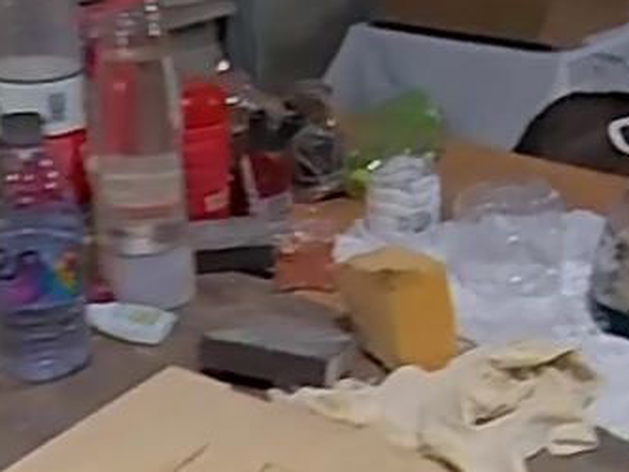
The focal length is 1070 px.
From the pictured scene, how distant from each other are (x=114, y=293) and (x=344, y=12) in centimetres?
117.9

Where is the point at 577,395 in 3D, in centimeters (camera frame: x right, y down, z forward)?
(17.6, 10.7, 73.2)

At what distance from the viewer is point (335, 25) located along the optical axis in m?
1.956

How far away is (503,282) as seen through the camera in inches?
36.13

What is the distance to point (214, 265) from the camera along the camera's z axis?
0.933 meters

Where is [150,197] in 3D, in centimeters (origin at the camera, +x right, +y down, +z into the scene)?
(-14.0, -3.3, 90.5)

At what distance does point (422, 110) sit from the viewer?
124.1 centimetres

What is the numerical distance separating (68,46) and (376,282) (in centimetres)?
39.0

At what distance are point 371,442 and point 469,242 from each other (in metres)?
0.385

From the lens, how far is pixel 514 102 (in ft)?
4.988

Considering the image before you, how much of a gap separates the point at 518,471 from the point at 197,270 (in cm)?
38.5

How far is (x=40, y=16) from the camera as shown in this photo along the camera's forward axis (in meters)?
0.938

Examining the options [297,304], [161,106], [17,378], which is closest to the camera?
[17,378]

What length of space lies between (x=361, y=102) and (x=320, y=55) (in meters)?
0.352

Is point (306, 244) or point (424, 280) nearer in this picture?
point (424, 280)

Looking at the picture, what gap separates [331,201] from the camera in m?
1.088

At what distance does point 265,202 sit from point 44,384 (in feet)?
1.170

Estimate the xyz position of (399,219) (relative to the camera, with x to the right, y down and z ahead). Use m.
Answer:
(0.075, -0.014, 0.957)

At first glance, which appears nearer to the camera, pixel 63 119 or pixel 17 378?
pixel 17 378

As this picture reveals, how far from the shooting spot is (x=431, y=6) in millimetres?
1711

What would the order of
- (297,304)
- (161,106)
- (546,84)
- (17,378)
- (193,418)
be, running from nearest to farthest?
(193,418)
(17,378)
(297,304)
(161,106)
(546,84)

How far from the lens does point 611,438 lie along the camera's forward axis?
715 mm

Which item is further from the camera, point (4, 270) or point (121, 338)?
point (121, 338)
